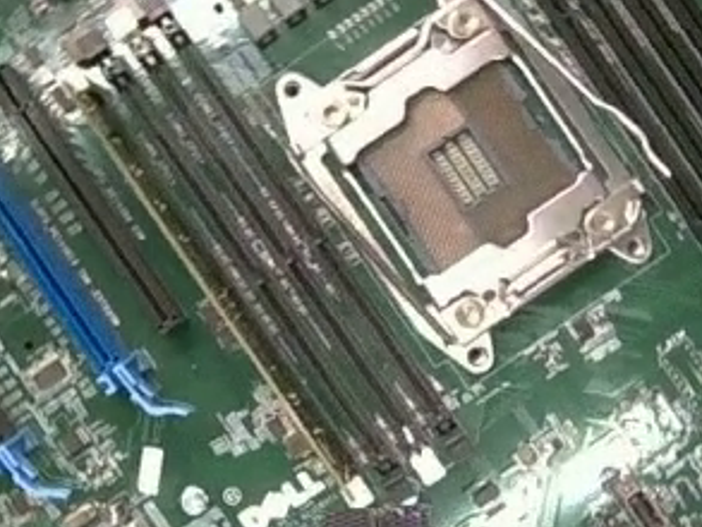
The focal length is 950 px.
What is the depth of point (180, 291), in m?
0.279
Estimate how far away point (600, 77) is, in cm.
27.1
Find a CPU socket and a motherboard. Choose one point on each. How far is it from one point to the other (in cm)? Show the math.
CPU socket: at (466, 166), depth ≈ 27.5 cm
Motherboard: at (317, 154), depth ≈ 27.6 cm
Difference across the image ≈ 4.3 cm
Depth difference = 27.6 − 27.5 = 0.1 cm
Total distance = √(difference across the image² + depth difference²) = √(4.3² + 0.1²) = 4.3 cm
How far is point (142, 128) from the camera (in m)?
0.277
